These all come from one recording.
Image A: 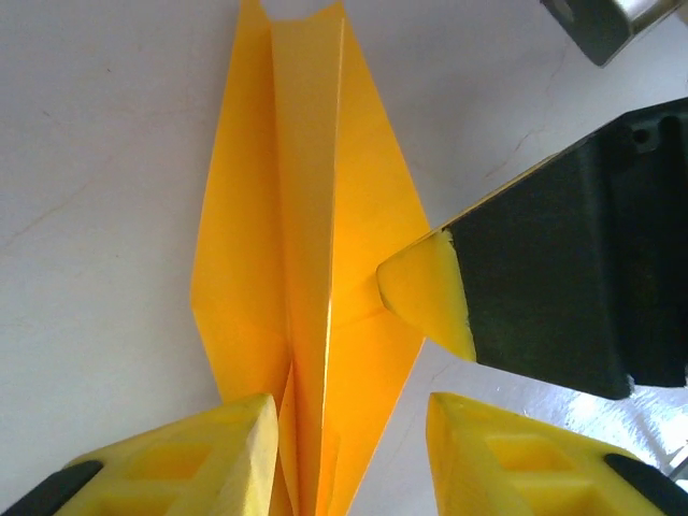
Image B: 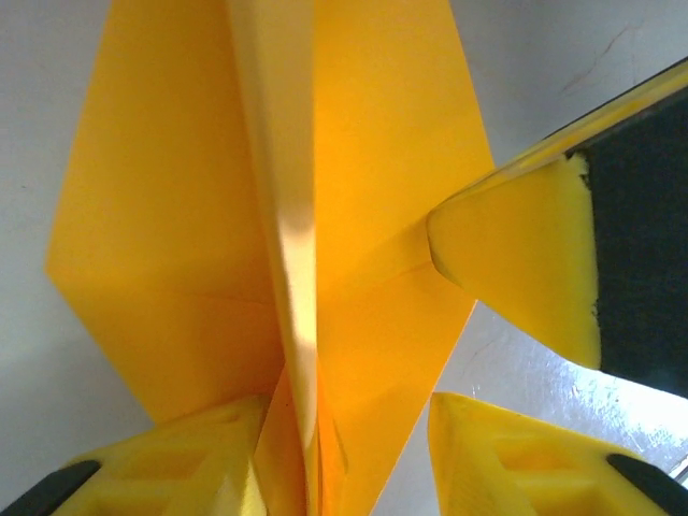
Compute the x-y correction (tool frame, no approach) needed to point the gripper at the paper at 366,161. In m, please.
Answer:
right: 0.004 m, then up: 0.047 m
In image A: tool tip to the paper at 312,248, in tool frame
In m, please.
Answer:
left: 0.012 m, then up: 0.018 m, then forward: 0.050 m
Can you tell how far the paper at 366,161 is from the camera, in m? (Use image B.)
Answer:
0.109 m
